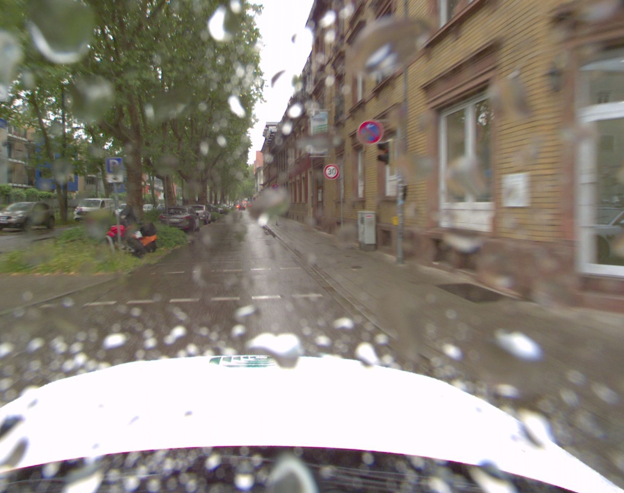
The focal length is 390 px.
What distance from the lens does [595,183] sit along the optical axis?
20.7ft

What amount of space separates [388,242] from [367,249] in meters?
0.64

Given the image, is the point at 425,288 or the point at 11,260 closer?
the point at 425,288

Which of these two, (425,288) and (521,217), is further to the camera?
(425,288)

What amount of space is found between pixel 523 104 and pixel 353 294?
389 centimetres

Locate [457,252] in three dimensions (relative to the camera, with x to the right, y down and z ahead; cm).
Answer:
(268, 7, 829)

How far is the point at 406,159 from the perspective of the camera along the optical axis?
33.7ft

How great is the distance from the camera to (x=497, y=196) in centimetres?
709

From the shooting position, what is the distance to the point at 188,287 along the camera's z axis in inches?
301

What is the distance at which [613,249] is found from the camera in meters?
6.23

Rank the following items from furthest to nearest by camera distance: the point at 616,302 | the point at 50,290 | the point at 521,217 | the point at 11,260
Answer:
the point at 11,260 > the point at 50,290 > the point at 521,217 > the point at 616,302

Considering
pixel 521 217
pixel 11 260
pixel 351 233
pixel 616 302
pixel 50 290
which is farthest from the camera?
pixel 351 233

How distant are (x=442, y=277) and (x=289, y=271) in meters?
3.26

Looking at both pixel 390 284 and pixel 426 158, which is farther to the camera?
pixel 426 158

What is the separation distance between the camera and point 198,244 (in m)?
15.2

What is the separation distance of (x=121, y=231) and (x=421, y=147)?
8.71 metres

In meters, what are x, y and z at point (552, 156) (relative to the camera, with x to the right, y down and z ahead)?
(3.27, -1.28, 6.16)

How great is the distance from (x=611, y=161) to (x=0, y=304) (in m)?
9.07

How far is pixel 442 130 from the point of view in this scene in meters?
9.15

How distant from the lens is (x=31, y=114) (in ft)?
22.5

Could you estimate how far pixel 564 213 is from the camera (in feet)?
20.2

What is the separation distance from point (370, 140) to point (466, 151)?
217cm

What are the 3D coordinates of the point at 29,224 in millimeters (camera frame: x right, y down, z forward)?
(-4547, -320, 5593)
